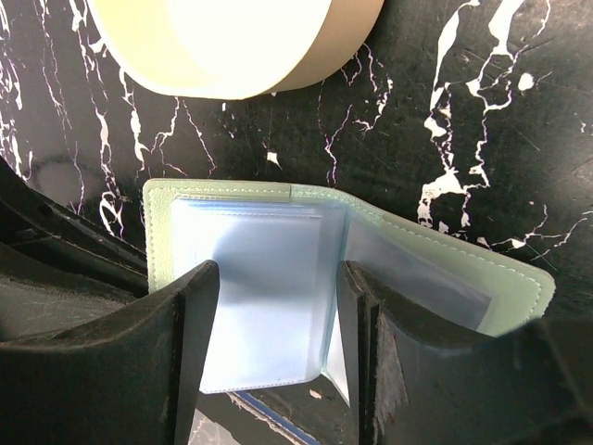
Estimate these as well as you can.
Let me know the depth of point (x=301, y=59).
9.5 cm.
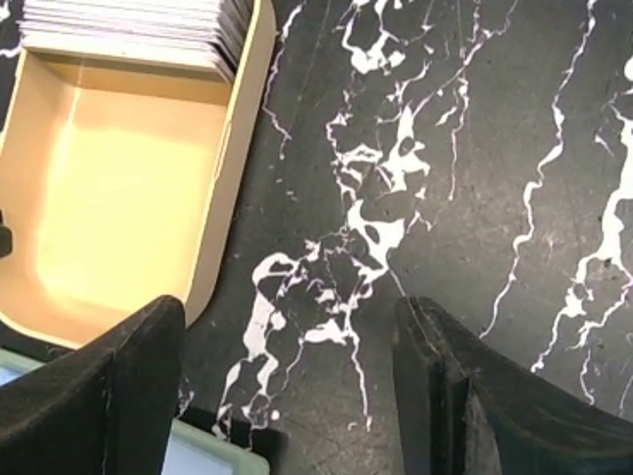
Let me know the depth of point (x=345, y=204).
31.2 cm.
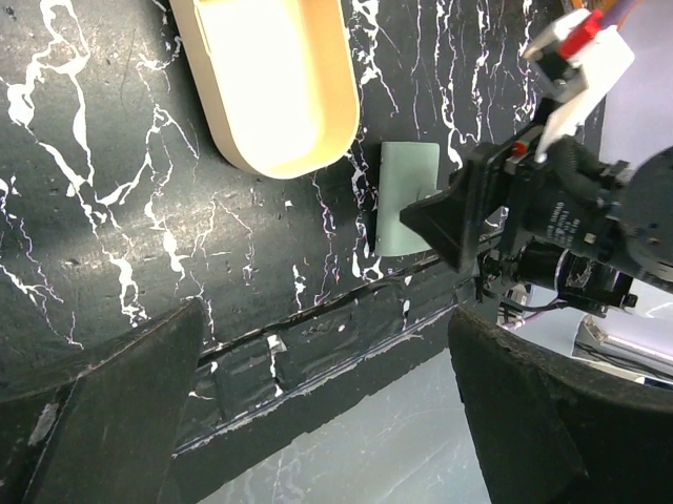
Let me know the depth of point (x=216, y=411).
33.5 cm.
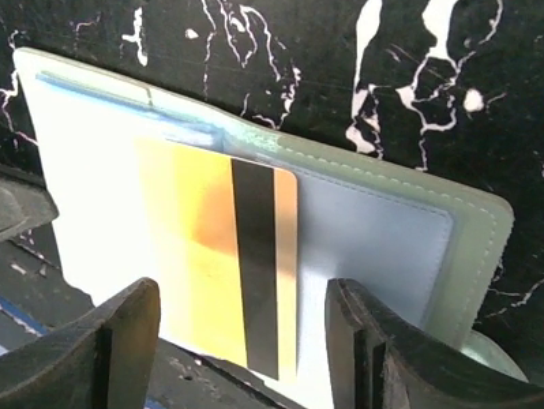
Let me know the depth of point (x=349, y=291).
12.8 cm.
